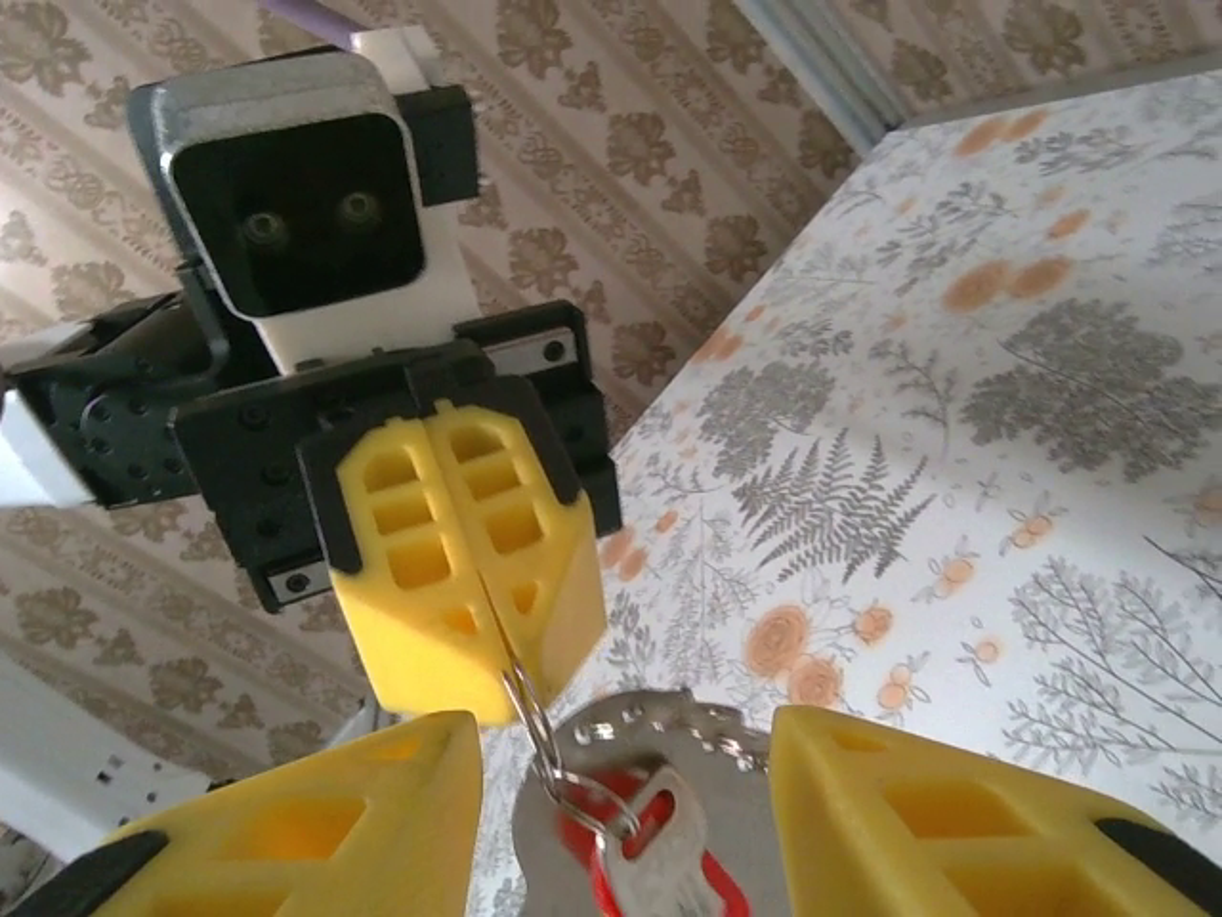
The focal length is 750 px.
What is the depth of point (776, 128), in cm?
73.5
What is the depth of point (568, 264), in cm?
72.8
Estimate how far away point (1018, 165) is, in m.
0.483
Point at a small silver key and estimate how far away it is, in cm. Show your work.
Location: (659, 883)
Endpoints: (601, 859), (707, 837)
Apparent size = sqrt((707 - 601)^2 + (859 - 837)^2) = 108 px
Actual size: about 2.0 cm
Depth = focal length * actual size / apparent size = 750 * 2.0 / 108 = 13.9 cm
